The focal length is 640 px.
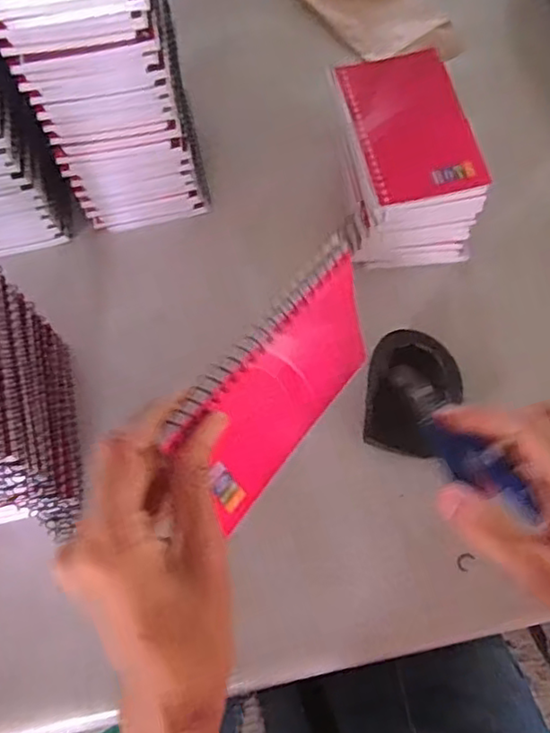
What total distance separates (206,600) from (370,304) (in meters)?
0.290

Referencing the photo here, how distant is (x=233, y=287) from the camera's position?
1.676 ft

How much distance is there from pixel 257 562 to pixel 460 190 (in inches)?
11.32

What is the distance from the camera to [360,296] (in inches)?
19.39

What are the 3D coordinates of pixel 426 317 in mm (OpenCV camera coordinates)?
(114, -36, 485)

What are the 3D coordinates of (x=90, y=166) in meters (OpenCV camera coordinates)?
(-0.132, -0.141, 0.481)

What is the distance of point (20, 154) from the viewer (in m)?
0.459

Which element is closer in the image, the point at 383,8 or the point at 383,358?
the point at 383,358

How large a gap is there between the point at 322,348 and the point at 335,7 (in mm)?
409

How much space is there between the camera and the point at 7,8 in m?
0.380

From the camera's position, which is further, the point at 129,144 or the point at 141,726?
the point at 129,144

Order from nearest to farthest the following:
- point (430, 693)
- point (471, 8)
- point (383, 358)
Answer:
point (383, 358) < point (430, 693) < point (471, 8)

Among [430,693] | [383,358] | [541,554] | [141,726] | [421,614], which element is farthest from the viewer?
[430,693]

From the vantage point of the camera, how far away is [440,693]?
534mm

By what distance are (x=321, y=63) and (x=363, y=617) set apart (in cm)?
45.1

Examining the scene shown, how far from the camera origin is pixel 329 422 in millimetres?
435

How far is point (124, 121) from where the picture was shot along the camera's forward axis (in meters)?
0.457

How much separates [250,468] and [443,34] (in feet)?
1.533

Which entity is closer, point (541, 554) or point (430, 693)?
point (541, 554)

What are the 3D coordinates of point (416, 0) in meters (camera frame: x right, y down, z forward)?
(0.128, -0.325, 0.608)

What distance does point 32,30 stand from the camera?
393 mm

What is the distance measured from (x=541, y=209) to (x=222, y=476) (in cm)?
36.2

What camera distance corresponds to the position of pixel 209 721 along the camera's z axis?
0.262 meters
